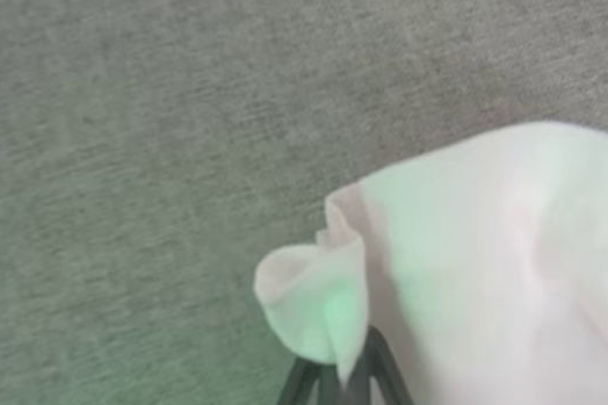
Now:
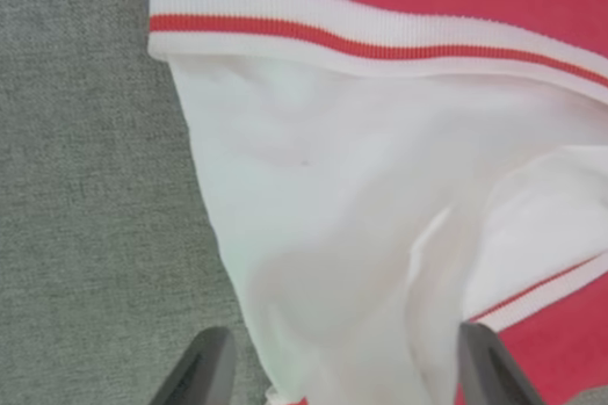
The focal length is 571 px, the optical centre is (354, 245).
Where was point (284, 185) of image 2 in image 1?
out of view
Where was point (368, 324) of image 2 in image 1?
out of view
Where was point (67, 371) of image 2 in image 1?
out of view
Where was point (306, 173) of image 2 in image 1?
out of view
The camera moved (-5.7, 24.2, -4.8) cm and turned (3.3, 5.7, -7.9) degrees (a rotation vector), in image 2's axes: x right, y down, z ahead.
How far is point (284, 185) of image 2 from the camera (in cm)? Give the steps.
Match in image 1: out of view, so can't triangulate
Depth by eye ≈ 15.5 cm
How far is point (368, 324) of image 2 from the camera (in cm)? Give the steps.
Match in image 1: out of view, so can't triangulate
Depth by eye ≈ 16.1 cm
